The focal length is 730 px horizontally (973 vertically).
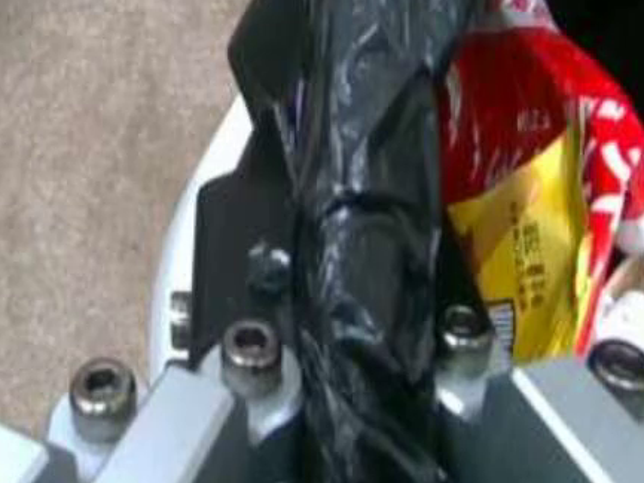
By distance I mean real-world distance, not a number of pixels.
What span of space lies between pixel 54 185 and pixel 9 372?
0.096 metres

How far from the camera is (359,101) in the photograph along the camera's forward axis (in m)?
0.104

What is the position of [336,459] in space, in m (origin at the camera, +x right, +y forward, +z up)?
(0.001, 0.099, -0.021)

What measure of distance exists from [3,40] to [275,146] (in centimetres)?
41.0

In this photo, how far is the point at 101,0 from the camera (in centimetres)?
50.5

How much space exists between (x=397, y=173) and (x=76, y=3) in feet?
1.488

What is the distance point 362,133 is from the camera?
103mm

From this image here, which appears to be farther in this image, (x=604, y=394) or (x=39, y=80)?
(x=39, y=80)

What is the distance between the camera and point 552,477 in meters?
0.092

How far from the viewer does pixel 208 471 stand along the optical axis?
88 millimetres

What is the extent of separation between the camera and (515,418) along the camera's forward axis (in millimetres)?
99

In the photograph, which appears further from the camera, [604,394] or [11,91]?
[11,91]

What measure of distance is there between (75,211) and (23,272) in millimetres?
44

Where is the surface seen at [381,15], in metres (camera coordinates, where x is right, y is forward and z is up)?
(0.008, 0.104, 0.024)

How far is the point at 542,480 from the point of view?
9.4cm

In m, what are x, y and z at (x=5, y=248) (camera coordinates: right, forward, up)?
(-0.197, 0.431, -0.004)

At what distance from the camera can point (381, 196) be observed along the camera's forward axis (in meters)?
0.103

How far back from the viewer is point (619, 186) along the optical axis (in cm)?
23.0

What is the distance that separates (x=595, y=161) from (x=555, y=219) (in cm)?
3.2

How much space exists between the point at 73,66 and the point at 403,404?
1.431 feet
